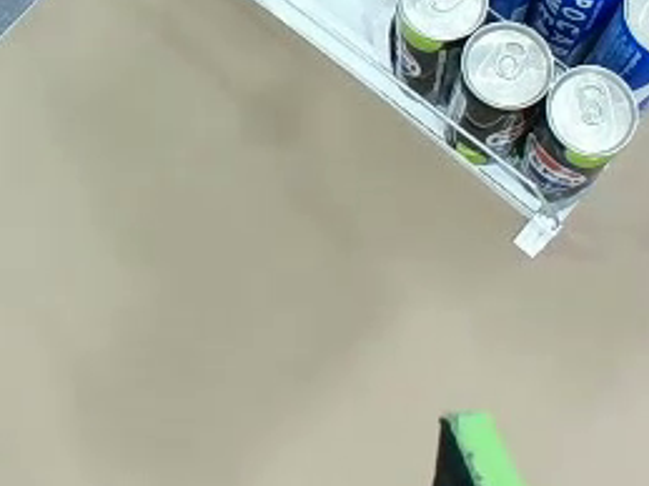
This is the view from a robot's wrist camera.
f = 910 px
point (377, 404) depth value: 58 centimetres.
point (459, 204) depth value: 60 centimetres.
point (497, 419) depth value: 57 centimetres.
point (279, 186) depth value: 60 centimetres.
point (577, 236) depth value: 59 centimetres.
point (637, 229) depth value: 59 centimetres.
